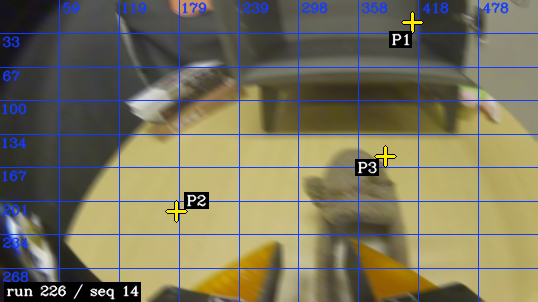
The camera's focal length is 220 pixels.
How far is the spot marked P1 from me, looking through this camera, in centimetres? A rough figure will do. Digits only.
36
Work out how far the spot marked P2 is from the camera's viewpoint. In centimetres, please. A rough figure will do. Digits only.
29
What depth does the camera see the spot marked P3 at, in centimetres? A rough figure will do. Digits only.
28
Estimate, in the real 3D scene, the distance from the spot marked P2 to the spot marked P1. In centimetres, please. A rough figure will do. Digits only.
68
